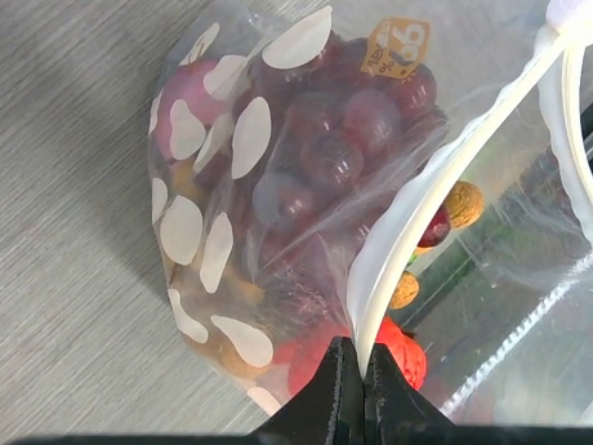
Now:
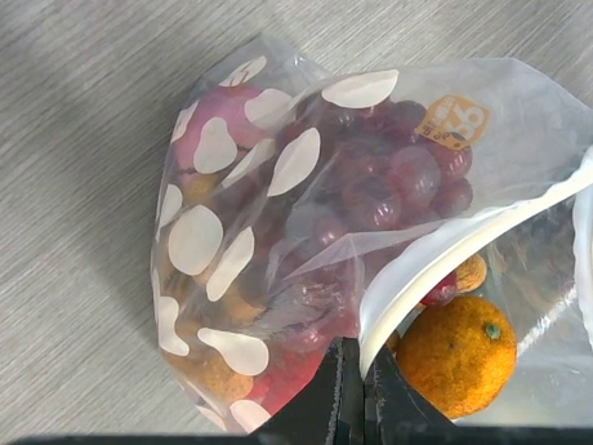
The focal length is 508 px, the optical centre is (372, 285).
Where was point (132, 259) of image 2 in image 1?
[119, 233]
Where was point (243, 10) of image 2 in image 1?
out of view
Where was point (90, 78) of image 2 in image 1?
[62, 47]
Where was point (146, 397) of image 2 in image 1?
[144, 373]
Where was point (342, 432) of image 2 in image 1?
on the gripper
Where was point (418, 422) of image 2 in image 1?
on the gripper
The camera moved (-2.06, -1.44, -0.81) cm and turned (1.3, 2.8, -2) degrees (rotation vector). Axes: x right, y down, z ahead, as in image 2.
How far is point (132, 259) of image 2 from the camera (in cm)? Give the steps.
Same point in image 1: (119, 233)
Lens distortion: small
Without the rotation = (119, 233) rotated by (-1.3, -2.8, 2) degrees = (90, 234)
Disparity in x = 90 − 132 = -42 px
Pixels from centre = 90 − 372 = -282 px
Depth = (focal length × move right − pixels from centre × move ahead) / disparity = (508 × (-2.06) − (-282) × (-0.81)) / (-42) = (-1046.48 − 228.42) / (-42) = -1274.9 / (-42) = 30.4 cm
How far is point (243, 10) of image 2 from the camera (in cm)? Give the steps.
Same point in image 1: out of view, so can't triangulate
Depth by eye ≈ 28.0 cm
